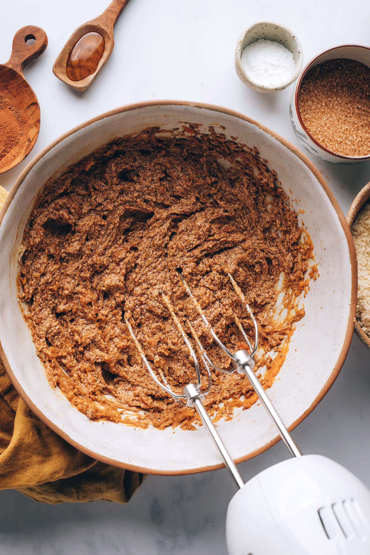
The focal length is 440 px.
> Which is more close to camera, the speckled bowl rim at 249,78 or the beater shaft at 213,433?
The beater shaft
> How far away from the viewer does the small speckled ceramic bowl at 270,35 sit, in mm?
About 377 millimetres
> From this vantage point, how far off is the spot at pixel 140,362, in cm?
About 38 centimetres
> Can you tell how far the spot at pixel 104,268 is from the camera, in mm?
About 378 millimetres
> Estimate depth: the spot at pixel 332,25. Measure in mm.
About 399 millimetres
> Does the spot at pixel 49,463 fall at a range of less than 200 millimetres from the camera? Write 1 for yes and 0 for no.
0
